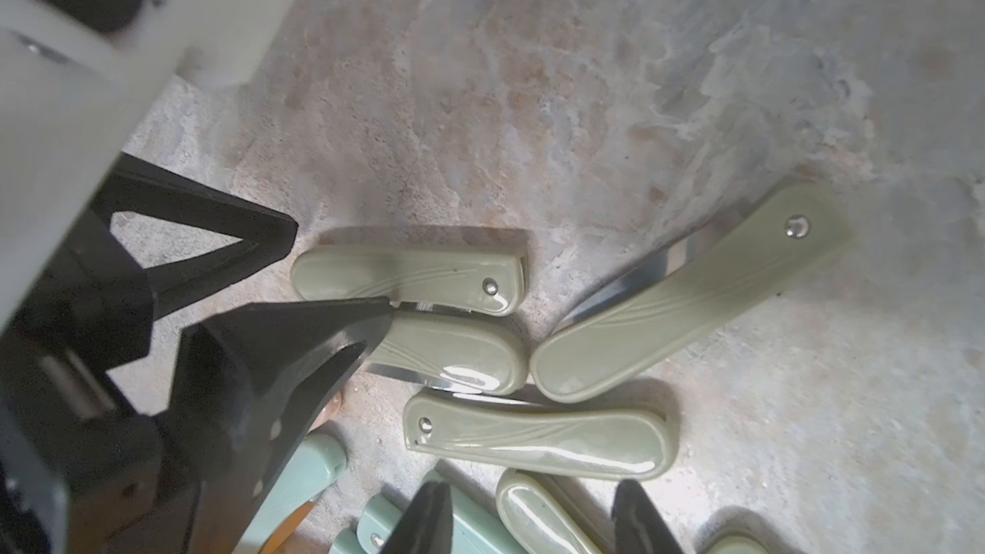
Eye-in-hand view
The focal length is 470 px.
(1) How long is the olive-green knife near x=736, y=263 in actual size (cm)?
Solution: about 10.3 cm
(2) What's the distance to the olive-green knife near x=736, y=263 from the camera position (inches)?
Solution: about 5.2 in
